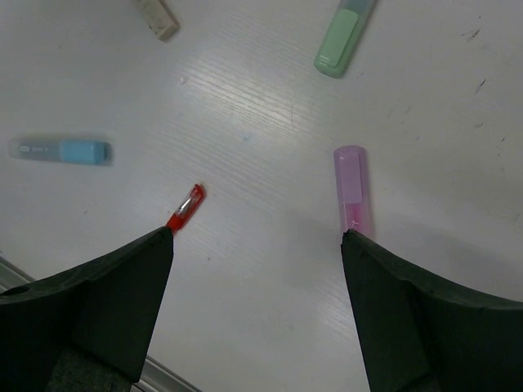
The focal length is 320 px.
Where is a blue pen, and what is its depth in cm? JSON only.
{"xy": [80, 151], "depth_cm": 30.7}
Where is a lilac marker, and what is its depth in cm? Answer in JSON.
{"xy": [351, 169], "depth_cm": 24.9}
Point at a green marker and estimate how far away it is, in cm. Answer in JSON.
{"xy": [346, 28], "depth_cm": 23.5}
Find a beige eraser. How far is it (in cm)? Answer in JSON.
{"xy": [162, 22], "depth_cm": 27.6}
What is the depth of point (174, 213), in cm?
30.5
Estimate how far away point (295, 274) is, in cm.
28.7
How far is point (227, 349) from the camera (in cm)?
31.5
